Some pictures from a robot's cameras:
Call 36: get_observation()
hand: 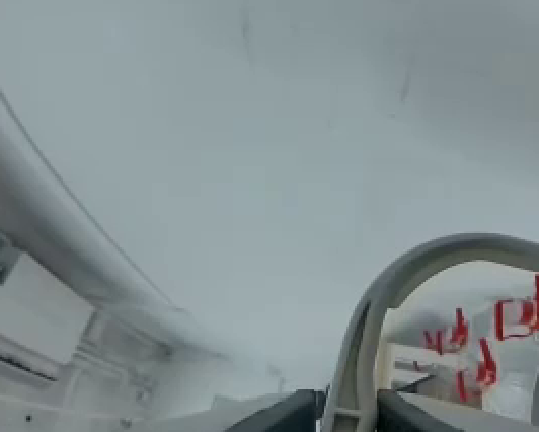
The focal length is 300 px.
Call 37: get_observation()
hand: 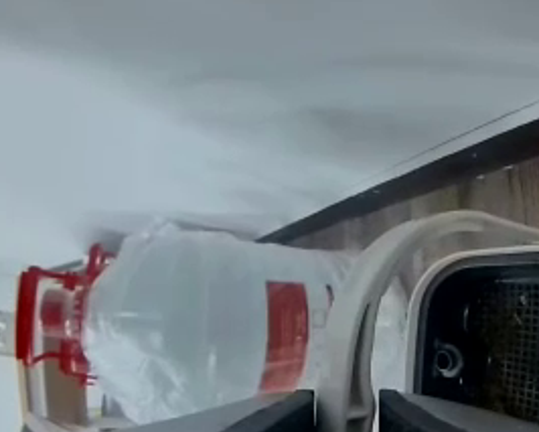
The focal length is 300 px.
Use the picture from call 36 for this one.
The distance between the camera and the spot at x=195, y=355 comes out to 3.19 m.
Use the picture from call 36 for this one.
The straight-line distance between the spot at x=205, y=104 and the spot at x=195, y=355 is 3.16 m.
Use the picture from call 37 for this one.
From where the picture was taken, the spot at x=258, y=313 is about 0.37 m away.
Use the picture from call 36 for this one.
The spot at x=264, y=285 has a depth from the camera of 1.25 m.
